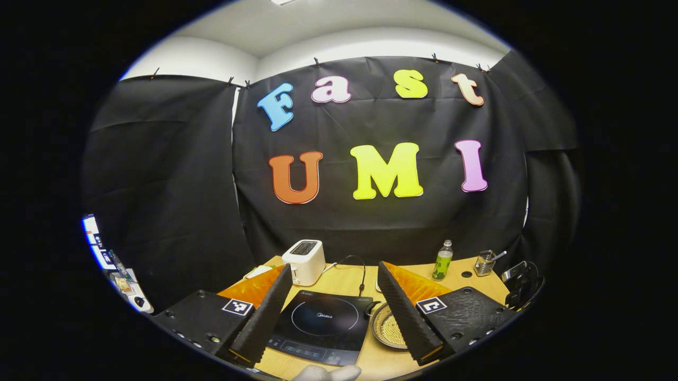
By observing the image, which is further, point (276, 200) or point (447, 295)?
point (276, 200)

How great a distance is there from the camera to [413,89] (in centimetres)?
67.8

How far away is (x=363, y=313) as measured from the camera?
0.366m

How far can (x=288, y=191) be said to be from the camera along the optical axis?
2.803ft

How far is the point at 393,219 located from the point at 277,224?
611 millimetres

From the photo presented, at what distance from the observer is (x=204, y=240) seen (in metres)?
0.665

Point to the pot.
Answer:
[385,328]

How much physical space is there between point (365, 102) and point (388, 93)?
0.144 metres

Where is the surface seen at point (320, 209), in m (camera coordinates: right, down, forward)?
(-0.086, 0.091, 0.828)

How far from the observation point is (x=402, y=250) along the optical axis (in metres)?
0.758

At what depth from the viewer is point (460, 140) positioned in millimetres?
649

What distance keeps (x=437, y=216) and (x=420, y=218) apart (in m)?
0.093

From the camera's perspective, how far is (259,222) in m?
0.906

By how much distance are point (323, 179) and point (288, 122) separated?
1.368 ft

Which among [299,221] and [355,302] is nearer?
[355,302]

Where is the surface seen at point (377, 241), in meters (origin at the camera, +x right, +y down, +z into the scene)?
(0.197, 0.263, 0.780)

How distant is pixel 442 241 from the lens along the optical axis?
71.3cm

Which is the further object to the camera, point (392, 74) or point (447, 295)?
point (392, 74)

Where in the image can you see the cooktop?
[320,323]
